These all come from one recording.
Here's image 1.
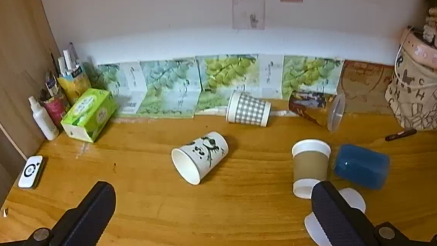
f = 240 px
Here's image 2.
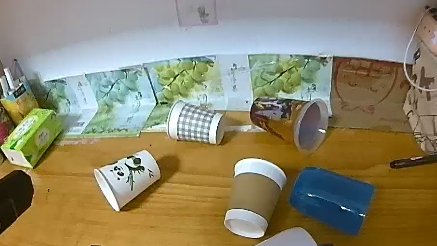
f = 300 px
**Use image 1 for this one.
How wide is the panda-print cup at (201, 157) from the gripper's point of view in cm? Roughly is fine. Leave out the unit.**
6

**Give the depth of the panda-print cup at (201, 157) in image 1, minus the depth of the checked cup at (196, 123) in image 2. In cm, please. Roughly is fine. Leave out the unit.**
-10

